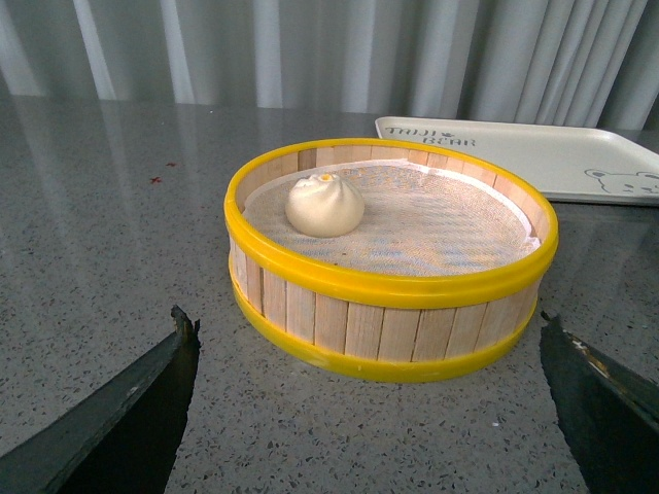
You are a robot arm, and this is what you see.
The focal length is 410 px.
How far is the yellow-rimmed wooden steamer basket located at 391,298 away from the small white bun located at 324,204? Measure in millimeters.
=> 114
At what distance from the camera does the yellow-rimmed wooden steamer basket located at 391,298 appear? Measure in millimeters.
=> 193
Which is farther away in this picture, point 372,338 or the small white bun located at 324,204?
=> small white bun located at 324,204
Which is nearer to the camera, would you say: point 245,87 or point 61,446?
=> point 61,446
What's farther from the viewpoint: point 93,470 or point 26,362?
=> point 26,362
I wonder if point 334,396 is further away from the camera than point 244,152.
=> No
